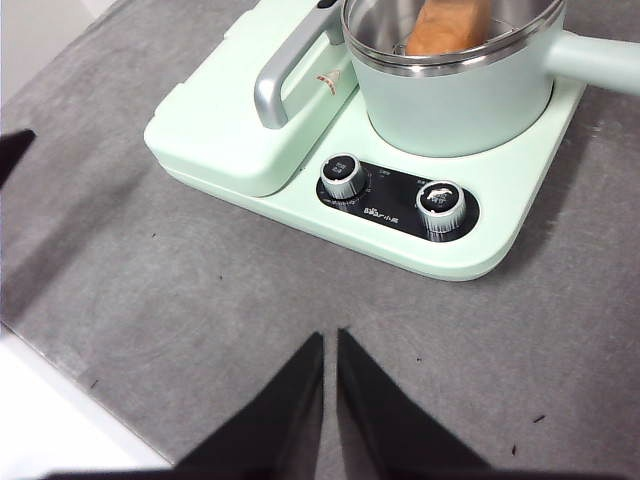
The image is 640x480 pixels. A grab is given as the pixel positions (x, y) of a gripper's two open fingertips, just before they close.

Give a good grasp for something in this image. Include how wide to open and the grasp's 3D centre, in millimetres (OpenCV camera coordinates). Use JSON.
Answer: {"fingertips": [[404, 216], [480, 204]], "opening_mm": 54, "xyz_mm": [82, -20, 326]}

